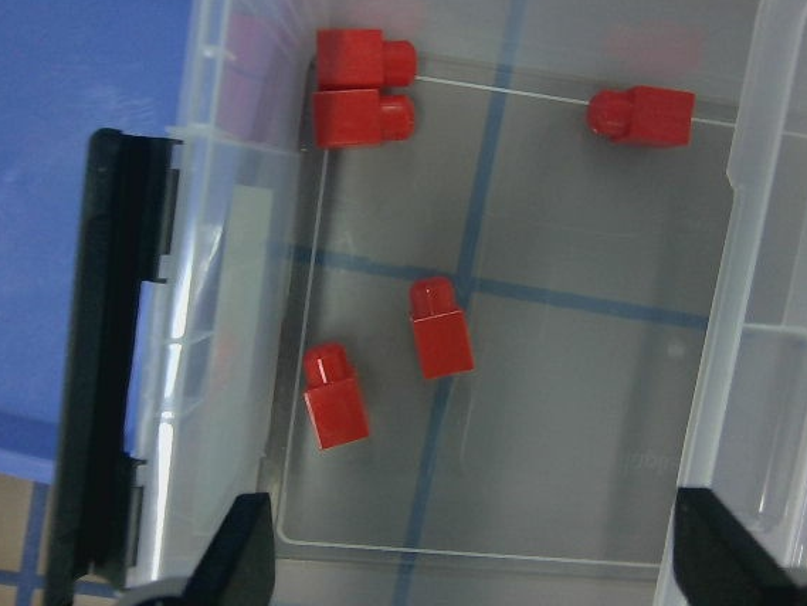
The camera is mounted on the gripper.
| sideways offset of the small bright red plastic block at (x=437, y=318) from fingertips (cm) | left 0.3 |
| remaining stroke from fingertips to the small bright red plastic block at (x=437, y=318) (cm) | 22.2 |
